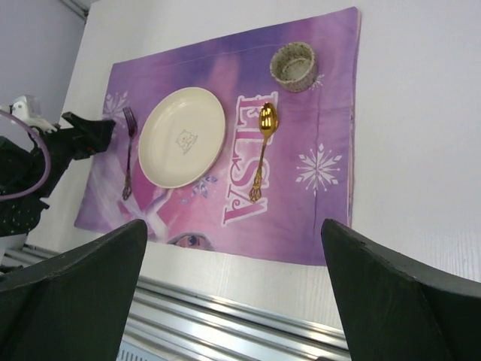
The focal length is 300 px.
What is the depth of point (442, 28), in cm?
40.5
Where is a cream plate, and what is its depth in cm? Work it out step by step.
Location: (183, 134)
Opposite edges: (158, 185), (206, 90)
Size in pixels = √((206 − 158)² + (185 − 90)²) = 106 px
Actual size ≈ 19.8 cm
Distance = focal length × actual size ÷ size in pixels = 300 × 19.8 ÷ 106 = 56.0 cm
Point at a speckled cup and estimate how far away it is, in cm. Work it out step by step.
Location: (293, 63)
Opposite edges: (280, 49), (312, 84)
Size in pixels = √((312 − 280)² + (84 − 49)²) = 47 px
Actual size ≈ 7.9 cm
Distance = focal length × actual size ÷ size in pixels = 300 × 7.9 ÷ 47 = 50.4 cm
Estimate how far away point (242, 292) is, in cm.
45.2
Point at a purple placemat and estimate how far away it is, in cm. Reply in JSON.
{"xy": [209, 214], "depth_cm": 50.6}
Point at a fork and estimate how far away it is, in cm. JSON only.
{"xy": [132, 127], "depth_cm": 64.6}
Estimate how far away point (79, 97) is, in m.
0.777
